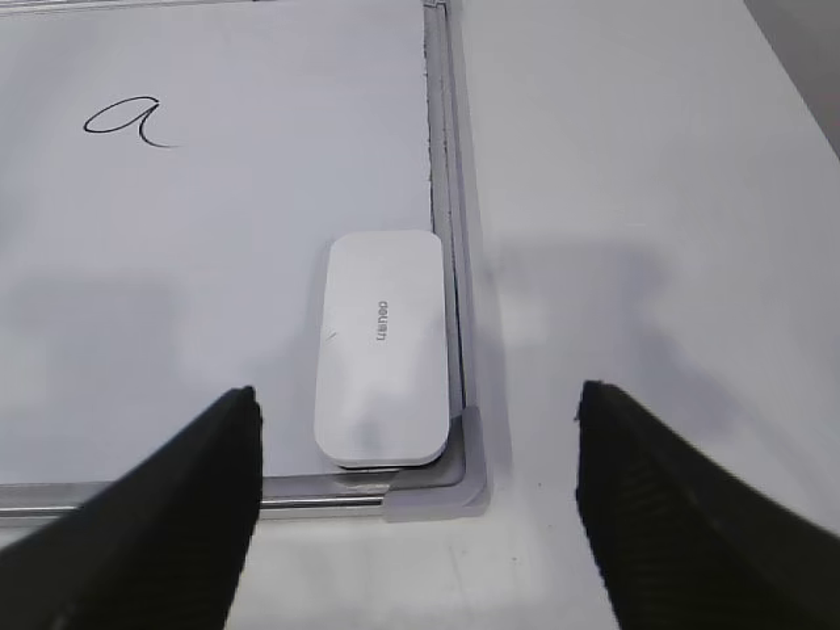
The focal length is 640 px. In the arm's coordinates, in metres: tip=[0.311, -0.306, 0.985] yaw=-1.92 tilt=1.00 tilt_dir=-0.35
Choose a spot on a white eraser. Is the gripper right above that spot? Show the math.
White eraser: pixel (382, 344)
Where the gripper would land: (410, 585)
Offset right in the image ≈ -0.013 m
Offset up in the image ≈ 0.103 m
Image right, in the arm's axes = (cos(yaw), sin(yaw)) = (cos(-1.92), sin(-1.92)) = (-0.342, -0.940)
Image up, in the arm's axes = (-sin(yaw), cos(yaw)) = (0.940, -0.342)
Move = offset right × image right + offset up × image up = -0.013 × (-0.342, -0.940) + 0.103 × (0.940, -0.342) = (0.101, -0.023) m
New position = tip + move = (0.311, -0.306) + (0.101, -0.023) = (0.412, -0.329) m
Distance to move = √(0.101² + (-0.023)²) = 0.104 m
Lined up (within 0.02 m)? 0.104 ≥ 0.02, so no
